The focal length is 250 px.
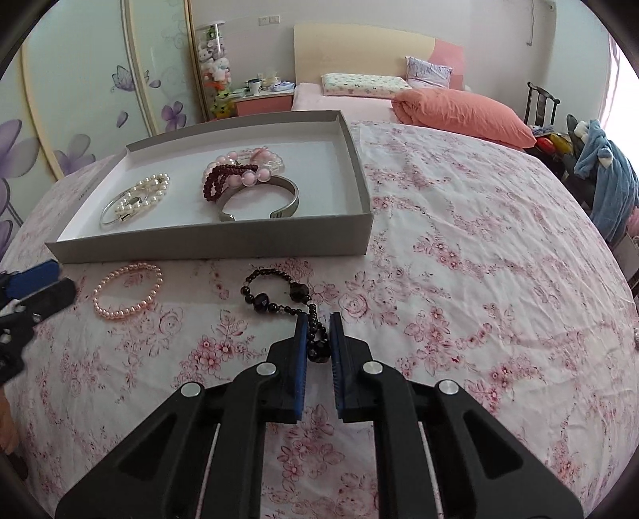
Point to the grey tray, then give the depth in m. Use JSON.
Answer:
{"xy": [207, 243], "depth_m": 0.144}

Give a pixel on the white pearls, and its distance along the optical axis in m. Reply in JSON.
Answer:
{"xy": [145, 193], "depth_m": 0.218}

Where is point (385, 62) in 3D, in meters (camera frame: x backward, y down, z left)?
(-1.513, -1.634, -0.548)

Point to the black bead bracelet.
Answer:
[280,291]

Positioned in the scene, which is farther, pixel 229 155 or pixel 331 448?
pixel 229 155

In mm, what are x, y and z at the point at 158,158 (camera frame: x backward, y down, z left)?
(-274, -143, 228)

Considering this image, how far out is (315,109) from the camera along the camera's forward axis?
1.24m

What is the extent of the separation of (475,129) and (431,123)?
22.6cm

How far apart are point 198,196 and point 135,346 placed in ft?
0.48

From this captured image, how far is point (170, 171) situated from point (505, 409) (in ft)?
1.24

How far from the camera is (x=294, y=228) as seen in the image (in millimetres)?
137

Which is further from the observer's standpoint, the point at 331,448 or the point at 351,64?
the point at 351,64

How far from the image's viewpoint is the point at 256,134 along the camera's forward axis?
0.28 meters

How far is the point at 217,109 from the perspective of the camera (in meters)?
1.68

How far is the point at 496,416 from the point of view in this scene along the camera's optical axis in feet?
0.28

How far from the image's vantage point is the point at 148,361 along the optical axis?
0.366 ft

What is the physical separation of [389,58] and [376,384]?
89.83 inches

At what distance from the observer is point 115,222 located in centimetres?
19.2

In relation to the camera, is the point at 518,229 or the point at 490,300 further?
the point at 518,229

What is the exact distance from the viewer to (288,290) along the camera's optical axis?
0.14m

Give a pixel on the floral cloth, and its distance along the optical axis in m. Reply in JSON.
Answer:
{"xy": [459, 247], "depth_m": 0.164}
